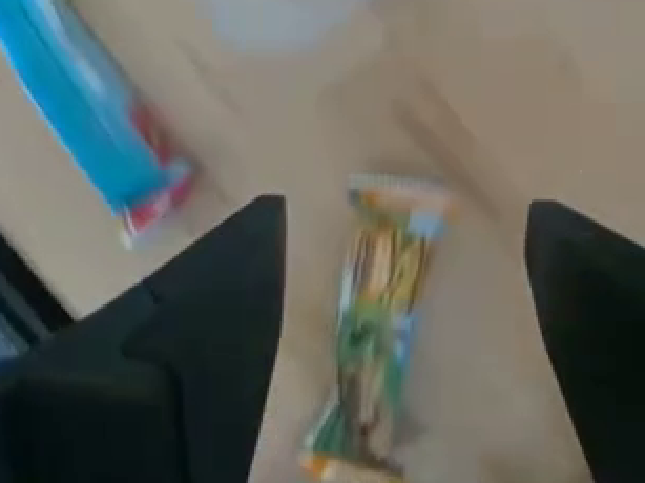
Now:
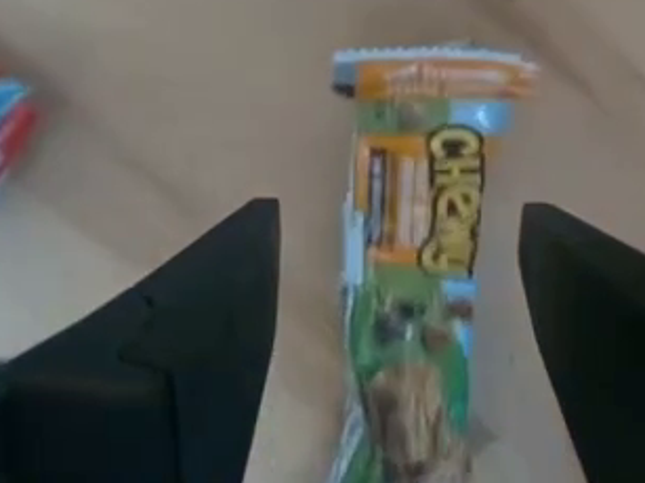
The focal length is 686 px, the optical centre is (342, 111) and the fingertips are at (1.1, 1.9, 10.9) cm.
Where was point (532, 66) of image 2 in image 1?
[459, 198]
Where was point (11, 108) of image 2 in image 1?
[180, 177]
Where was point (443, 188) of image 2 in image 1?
[398, 261]
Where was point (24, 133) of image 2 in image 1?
[183, 191]
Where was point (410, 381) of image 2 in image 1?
[367, 372]
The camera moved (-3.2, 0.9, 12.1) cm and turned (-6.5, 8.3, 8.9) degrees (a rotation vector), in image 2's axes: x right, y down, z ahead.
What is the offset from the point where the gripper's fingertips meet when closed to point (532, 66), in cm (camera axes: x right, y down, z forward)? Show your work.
Match in image 1: (459, 198)
Lens distortion: small
With the camera's turn undone = (459, 198) rotated by (6.5, -8.3, -8.9) degrees = (364, 108)
Parallax in x = 364 - 532 = -168 px
Pixels from centre = 364 - 342 = 22 px
Depth = (focal length × move right - pixels from centre × move ahead) / parallax = (686 × (-3.2) - 22 × 12.1) / (-168) = (-2195.2 - 266.2) / (-168) = -2461.4 / (-168) = 14.7 cm
Right of the camera = (x - centre x) × depth / focal length = (532 - 342) × 14.7 / 686 = 4.1 cm
Down from the camera = (y - centre y) × depth / focal length = (66 - 111) × 14.7 / 686 = -1.0 cm
From the fingertips = (right, down, depth) - fingertips = (4.1, -1.0, 14.7) - (1.1, 1.9, 10.9) = (3.0, -2.9, 3.8) cm
Between the fingers? no
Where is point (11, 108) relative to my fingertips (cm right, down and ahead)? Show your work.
Match in image 1: (180, 177)
Lens distortion: small
With the camera's turn undone = (180, 177) rotated by (6.5, -8.3, -8.9) degrees = (79, 133)
Parallax in x = 79 - 11 = 68 px
Pixels from centre = 79 - 342 = -263 px
Depth = (focal length × move right - pixels from centre × move ahead) / parallax = (686 × (-3.2) - (-263) × 12.1) / 68 = (-2195.2 - (-3182.3)) / 68 = 987.1 / 68 = 14.5 cm
Right of the camera = (x - centre x) × depth / focal length = (11 - 342) × 14.5 / 686 = -7.0 cm
Down from the camera = (y - centre y) × depth / focal length = (108 - 111) × 14.5 / 686 = -0.1 cm
From the fingertips = (right, down, depth) - fingertips = (-7.0, -0.1, 14.5) - (1.1, 1.9, 10.9) = (-8.1, -2.0, 3.6) cm
Between the fingers? no
